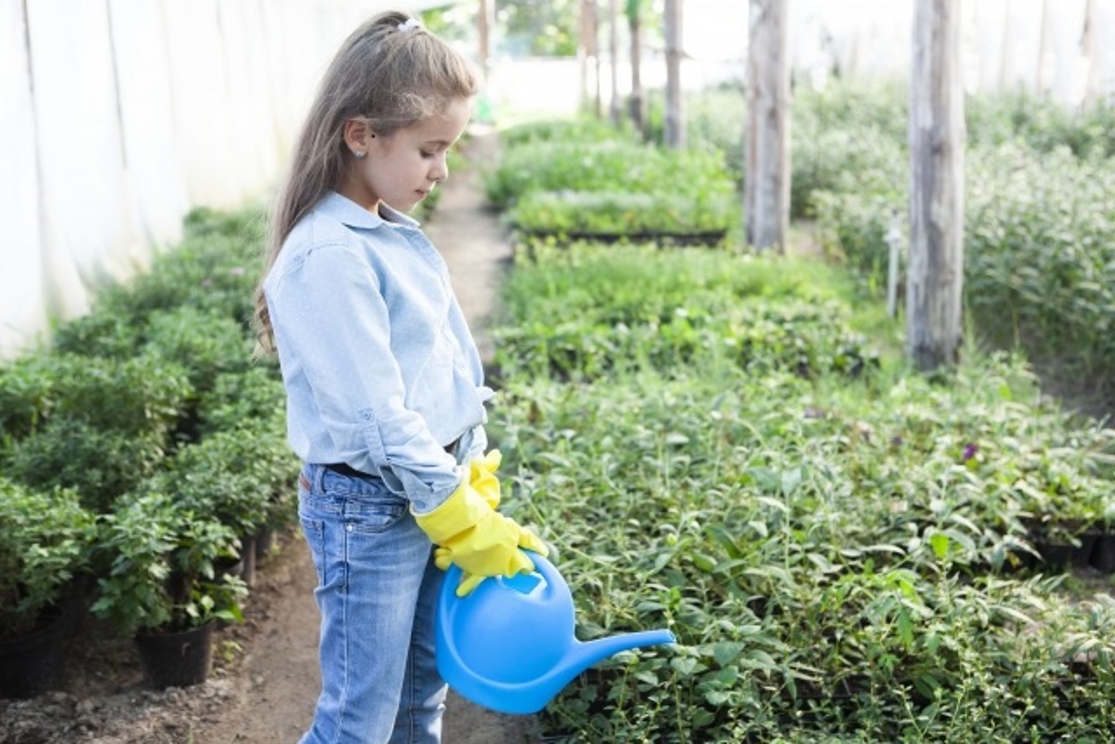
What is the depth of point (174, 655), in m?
3.150
